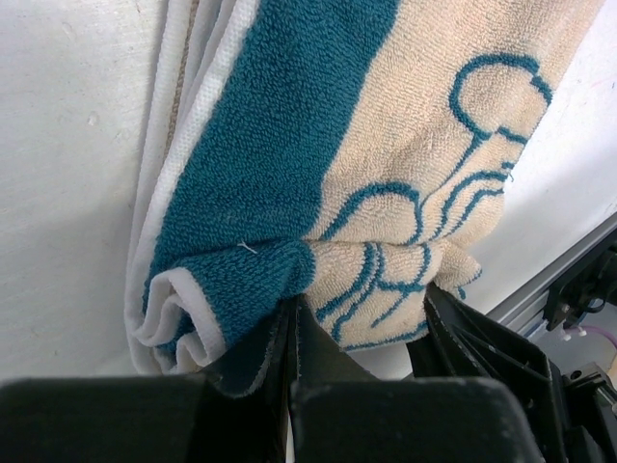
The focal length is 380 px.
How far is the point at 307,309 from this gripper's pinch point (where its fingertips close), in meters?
0.031

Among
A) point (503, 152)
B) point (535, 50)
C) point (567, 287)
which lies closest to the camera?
point (535, 50)

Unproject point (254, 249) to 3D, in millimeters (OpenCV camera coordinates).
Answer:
(-18, 5, 116)

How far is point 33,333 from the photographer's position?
0.380 feet

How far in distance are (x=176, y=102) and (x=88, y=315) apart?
0.249 ft

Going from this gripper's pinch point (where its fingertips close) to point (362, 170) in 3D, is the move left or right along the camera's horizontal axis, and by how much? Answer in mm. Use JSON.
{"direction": "right", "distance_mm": 25}

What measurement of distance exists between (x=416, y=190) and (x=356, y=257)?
0.037 metres

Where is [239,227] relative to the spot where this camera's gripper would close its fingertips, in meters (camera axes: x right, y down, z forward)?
(-0.015, -0.027, -0.034)

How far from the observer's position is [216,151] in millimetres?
105

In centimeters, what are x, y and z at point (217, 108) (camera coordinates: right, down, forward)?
(-2.6, -3.4, 10.1)

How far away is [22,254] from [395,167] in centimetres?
12.2

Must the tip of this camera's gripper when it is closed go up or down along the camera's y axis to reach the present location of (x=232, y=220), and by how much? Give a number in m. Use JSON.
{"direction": "up", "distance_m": 0.029}

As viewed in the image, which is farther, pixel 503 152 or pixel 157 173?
pixel 503 152

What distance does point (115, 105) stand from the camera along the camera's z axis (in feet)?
0.344

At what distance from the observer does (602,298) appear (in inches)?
16.61

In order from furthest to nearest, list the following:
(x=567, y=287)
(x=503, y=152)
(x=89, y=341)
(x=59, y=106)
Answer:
(x=567, y=287) → (x=503, y=152) → (x=89, y=341) → (x=59, y=106)

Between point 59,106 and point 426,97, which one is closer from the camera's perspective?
point 59,106

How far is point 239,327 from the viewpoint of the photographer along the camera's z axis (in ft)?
0.348

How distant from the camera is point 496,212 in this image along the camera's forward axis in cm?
19.1

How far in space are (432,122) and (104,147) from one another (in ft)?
0.367

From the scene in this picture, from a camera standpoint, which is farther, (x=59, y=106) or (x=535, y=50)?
(x=535, y=50)

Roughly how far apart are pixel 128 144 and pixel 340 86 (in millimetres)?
66

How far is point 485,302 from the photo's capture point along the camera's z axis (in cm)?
31.1

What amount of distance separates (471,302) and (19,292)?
0.923 ft

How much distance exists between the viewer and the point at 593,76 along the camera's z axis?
0.870 ft

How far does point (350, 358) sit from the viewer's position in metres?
0.084

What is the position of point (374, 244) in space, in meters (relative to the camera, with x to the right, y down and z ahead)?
(0.023, 0.004, 0.146)
